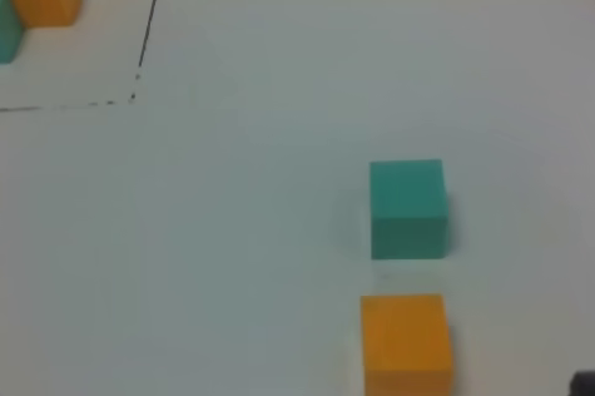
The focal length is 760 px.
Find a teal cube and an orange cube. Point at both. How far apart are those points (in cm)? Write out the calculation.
Teal cube: at (407, 188), depth ≈ 40.1 cm
Orange cube: at (407, 360), depth ≈ 34.5 cm
Difference across the image ≈ 8.1 cm
Depth difference = 40.1 - 34.5 = 5.6 cm
Straight-line distance = √(difference across the image² + depth difference²) = √(8.1² + 5.6²) = 9.8 cm
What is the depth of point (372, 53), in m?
0.524
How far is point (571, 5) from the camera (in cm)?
53.1
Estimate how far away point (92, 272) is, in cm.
43.4
